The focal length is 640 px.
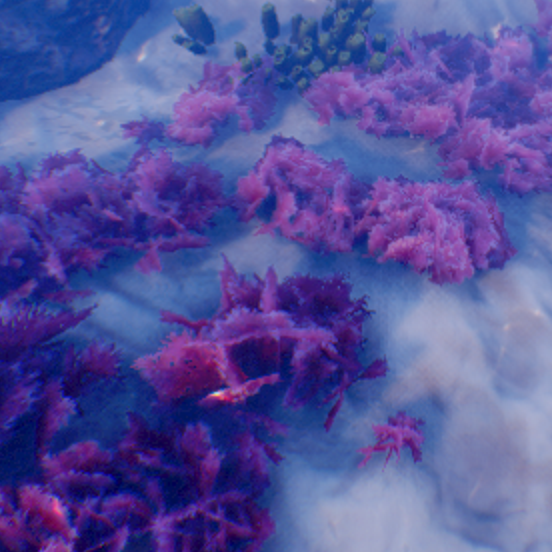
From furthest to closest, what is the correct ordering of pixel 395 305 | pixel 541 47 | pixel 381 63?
pixel 541 47
pixel 381 63
pixel 395 305

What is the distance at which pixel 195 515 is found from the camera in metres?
3.89

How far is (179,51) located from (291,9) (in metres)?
1.48

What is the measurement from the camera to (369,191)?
6369 millimetres

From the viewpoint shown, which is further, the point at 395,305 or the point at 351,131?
the point at 351,131

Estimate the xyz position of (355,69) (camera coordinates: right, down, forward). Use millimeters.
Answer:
(922, -2456, 7302)

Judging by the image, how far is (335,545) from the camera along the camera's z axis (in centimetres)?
429

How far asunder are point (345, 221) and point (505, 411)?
2.13 meters

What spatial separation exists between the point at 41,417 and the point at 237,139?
368 centimetres

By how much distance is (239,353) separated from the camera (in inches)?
189

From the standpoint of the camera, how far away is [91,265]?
18.1 feet

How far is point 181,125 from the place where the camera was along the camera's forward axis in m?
6.80

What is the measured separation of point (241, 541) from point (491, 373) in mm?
2084

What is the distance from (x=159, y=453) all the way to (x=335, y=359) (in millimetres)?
1283

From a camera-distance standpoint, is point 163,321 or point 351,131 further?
point 351,131

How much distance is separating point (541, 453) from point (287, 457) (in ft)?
5.75

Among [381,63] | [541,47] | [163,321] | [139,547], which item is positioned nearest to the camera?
[139,547]

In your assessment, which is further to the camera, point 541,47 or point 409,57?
point 541,47

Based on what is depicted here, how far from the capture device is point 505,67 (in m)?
7.18

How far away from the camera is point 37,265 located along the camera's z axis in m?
5.41

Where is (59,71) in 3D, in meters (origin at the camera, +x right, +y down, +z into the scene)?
(-2.39, -2.36, 7.60)

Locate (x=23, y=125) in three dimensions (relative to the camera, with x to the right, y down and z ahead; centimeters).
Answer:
(-256, -164, 722)

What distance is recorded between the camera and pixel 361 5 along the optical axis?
7.46 metres
